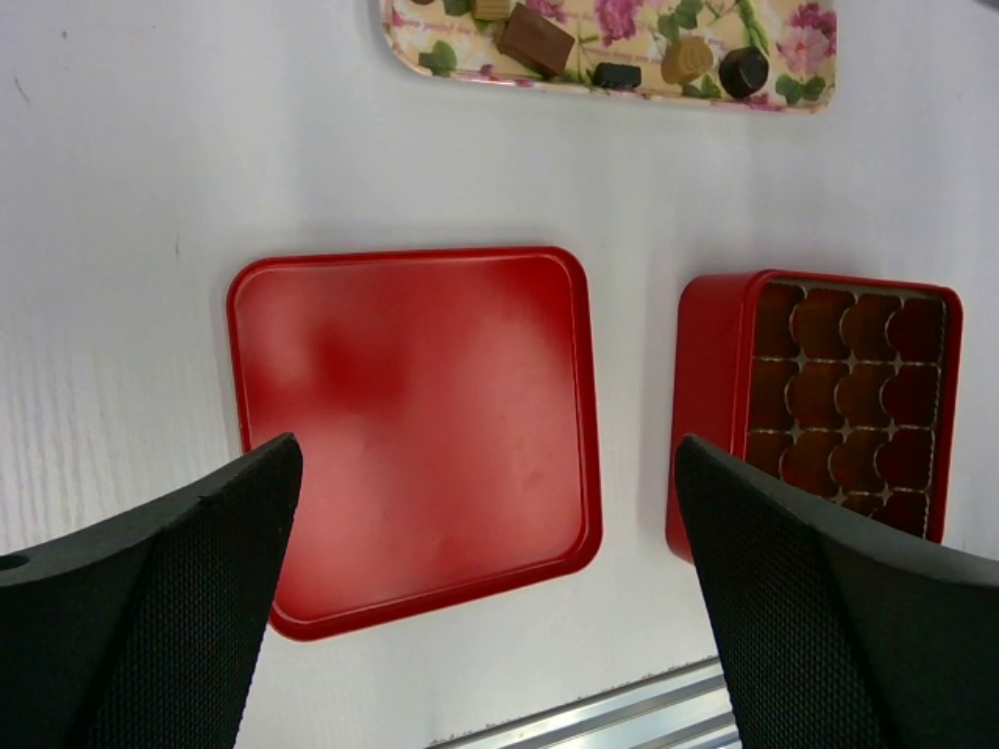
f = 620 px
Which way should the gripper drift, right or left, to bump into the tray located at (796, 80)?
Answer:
right
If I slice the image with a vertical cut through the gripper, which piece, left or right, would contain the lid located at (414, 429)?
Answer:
left
